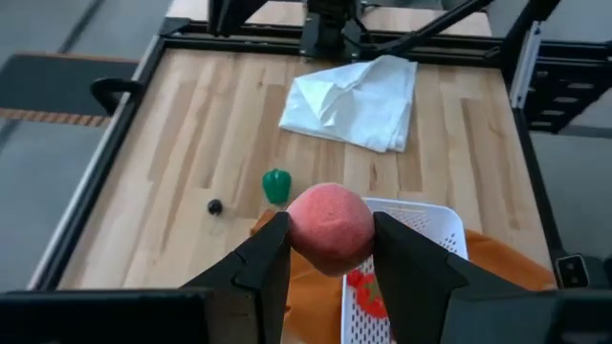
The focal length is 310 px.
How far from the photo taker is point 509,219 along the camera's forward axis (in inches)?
19.46

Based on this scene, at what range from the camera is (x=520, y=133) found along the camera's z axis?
575 mm

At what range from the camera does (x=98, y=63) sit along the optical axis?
75.20 inches

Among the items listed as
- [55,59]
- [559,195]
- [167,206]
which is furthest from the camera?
[55,59]

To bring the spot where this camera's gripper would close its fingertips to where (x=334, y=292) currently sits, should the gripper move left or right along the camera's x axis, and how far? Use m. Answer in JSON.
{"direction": "right", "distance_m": 0.027}

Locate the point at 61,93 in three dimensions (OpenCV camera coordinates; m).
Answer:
(-1.442, -0.478, 1.794)

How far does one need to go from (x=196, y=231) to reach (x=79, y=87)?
187.1 cm

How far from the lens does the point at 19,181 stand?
4.980ft

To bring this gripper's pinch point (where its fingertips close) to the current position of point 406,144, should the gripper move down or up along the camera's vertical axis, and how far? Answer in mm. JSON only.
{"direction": "up", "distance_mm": 73}

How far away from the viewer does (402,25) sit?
707 millimetres

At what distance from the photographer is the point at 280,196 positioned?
488 mm

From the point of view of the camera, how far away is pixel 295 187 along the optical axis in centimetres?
52.5

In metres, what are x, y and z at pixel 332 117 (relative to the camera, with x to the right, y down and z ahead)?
(0.044, -0.104, 0.559)

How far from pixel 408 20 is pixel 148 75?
0.59 m

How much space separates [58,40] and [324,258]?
2.71 m

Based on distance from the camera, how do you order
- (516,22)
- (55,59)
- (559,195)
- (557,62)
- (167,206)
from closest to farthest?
(167,206), (516,22), (557,62), (559,195), (55,59)

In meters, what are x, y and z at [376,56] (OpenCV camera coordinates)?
(0.145, -0.250, 0.656)

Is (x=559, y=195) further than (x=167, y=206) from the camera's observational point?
Yes

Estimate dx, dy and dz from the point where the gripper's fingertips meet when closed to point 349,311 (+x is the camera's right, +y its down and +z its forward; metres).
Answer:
(0.046, 0.164, 0.305)

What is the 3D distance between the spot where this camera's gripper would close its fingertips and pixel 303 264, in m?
0.36

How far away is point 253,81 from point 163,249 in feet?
1.21

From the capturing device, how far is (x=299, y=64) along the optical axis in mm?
662

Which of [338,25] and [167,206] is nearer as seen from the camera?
[167,206]

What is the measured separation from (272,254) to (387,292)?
3.8cm

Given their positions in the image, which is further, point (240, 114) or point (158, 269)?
point (240, 114)

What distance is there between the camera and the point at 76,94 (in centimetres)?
178.9

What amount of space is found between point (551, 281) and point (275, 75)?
1.895ft
